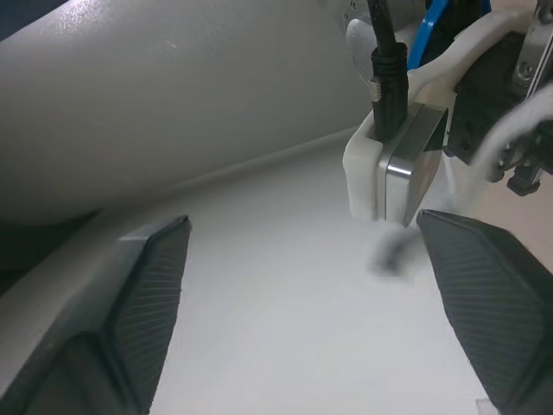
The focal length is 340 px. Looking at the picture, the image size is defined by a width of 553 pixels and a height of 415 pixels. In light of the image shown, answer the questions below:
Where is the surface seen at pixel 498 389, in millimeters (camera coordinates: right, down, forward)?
(46, 39, 71)

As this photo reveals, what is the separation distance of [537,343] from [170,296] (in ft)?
0.247

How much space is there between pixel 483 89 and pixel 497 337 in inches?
4.11

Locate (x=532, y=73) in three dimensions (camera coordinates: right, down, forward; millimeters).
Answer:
(91, -47, 120)

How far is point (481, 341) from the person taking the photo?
7.5 centimetres

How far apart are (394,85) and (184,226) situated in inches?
3.25

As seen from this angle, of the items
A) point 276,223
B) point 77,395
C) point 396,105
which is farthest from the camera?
point 276,223

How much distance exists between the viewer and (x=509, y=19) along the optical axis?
0.138 m

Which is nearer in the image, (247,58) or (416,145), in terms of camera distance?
(416,145)

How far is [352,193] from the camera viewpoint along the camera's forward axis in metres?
0.142

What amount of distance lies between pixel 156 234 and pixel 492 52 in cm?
14.6

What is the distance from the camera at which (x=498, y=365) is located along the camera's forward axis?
7.0cm

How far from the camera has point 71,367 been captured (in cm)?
6.1

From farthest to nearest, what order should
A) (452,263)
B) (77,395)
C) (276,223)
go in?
(276,223), (452,263), (77,395)

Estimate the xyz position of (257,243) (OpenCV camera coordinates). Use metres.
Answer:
(-0.052, 0.093, 0.847)

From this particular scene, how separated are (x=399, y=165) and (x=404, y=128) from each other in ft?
0.054

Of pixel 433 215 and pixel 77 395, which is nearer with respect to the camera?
pixel 77 395

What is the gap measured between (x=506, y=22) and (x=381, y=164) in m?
0.083

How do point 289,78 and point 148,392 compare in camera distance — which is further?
point 289,78

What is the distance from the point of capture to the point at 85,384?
2.47 inches

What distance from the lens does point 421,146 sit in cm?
12.2

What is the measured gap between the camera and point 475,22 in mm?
144

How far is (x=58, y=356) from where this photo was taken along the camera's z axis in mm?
60
